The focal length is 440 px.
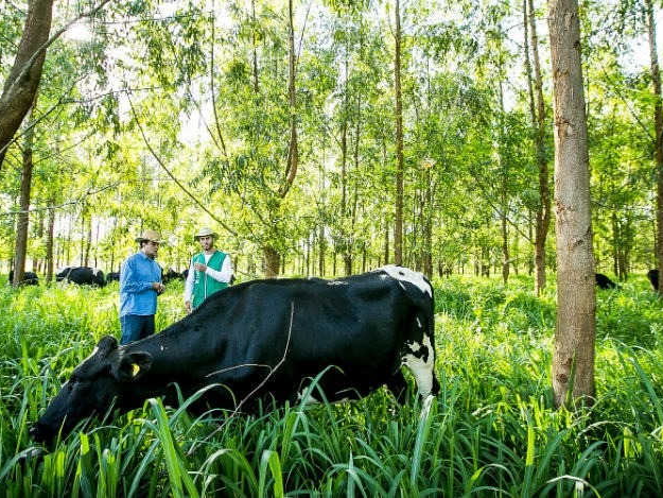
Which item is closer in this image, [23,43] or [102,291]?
[23,43]

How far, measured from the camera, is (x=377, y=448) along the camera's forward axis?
3.05 meters

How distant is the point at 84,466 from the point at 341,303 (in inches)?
94.7

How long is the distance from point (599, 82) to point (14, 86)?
39.5ft

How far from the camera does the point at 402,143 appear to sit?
1221 cm

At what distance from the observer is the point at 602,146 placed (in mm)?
11779

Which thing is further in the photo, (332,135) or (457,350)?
(332,135)

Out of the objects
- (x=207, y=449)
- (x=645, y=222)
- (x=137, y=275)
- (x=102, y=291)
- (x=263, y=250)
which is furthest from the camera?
(x=645, y=222)

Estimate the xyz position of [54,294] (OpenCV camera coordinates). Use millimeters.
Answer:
(-6088, 1002, 9528)

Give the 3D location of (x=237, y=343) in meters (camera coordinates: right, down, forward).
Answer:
(-0.77, 0.76, 3.55)

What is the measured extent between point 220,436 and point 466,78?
11124 mm

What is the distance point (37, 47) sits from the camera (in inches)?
150

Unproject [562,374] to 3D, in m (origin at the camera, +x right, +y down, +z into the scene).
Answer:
(1.64, 0.89, 3.19)

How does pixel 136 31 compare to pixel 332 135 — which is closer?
pixel 136 31

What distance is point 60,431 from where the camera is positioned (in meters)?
2.63

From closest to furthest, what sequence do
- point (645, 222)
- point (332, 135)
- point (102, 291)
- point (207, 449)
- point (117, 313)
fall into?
point (207, 449) → point (117, 313) → point (102, 291) → point (332, 135) → point (645, 222)

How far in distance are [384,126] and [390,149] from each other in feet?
5.97

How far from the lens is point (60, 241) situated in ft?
73.0

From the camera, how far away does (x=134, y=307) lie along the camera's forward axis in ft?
17.3

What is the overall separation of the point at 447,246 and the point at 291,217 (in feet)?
29.8

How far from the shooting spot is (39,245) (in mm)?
25493

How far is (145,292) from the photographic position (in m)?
5.38

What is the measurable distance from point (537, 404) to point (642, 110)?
33.1 feet
